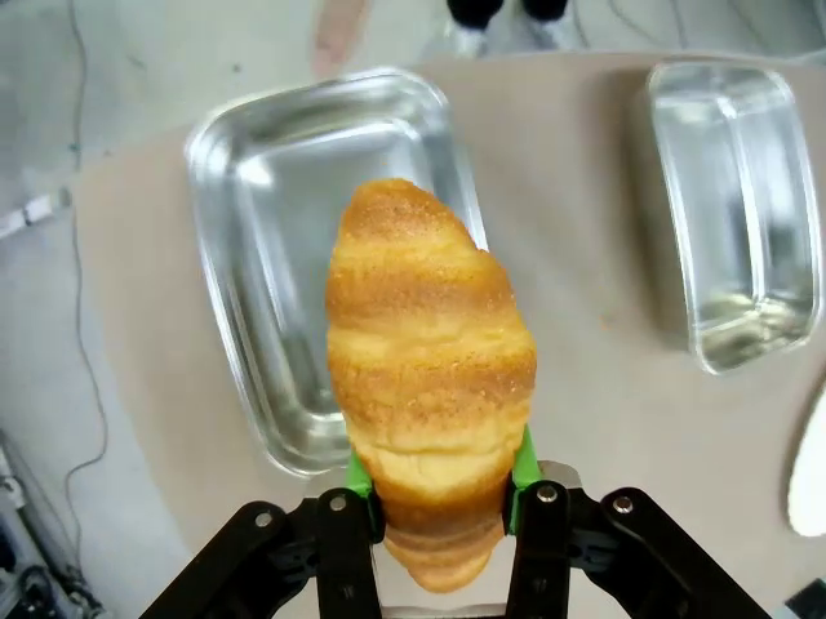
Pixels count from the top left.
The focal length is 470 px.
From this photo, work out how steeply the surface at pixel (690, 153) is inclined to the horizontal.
3 deg
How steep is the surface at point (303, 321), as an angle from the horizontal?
9 deg
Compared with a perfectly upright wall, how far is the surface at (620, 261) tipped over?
90 deg
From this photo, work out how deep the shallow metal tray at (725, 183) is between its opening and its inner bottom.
5.4 cm
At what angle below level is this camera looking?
81 deg
